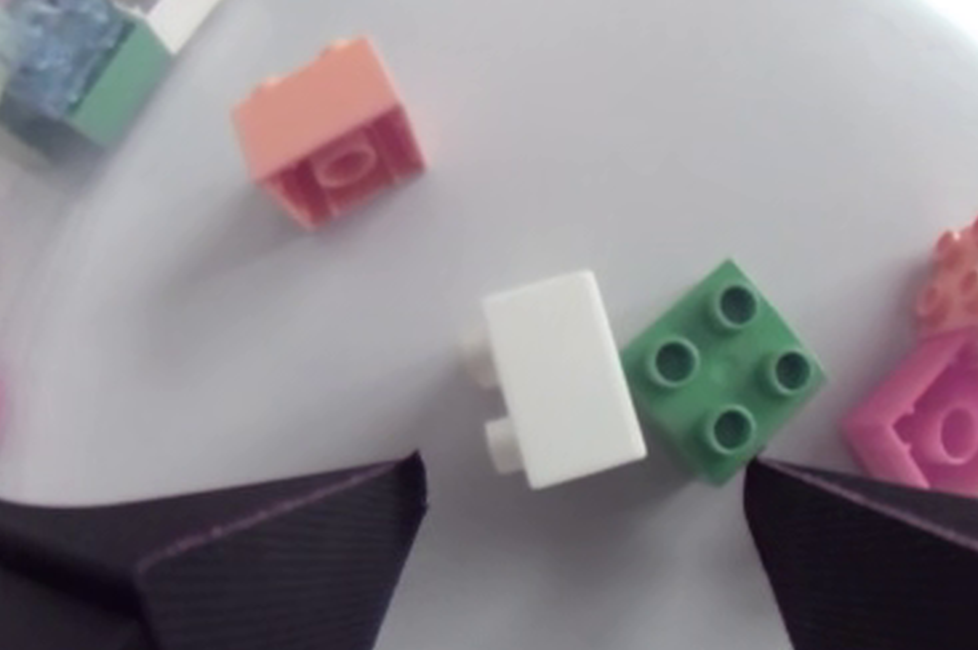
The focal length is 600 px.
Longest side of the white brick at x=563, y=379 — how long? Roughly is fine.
Approximately 0.03 metres
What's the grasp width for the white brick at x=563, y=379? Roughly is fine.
Approximately 0.02 metres
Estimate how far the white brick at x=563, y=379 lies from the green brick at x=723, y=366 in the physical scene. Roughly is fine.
Approximately 0.03 metres
